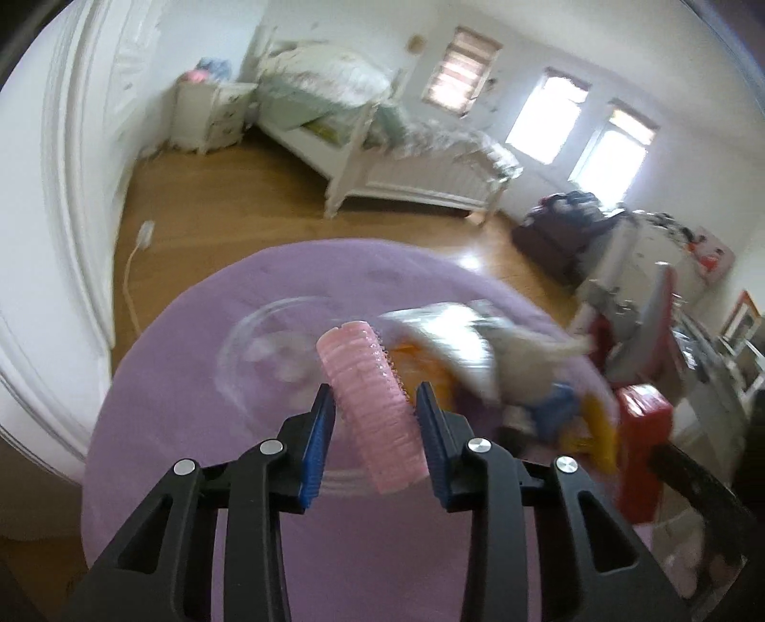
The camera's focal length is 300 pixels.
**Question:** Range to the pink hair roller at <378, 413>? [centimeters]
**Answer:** 10.8 centimeters or so.

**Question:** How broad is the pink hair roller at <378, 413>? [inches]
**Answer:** I'd estimate 1.0 inches.

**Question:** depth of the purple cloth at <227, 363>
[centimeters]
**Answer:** Looks like 17.3 centimeters.

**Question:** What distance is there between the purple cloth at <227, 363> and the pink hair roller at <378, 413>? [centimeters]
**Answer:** I'd say 11.7 centimeters.

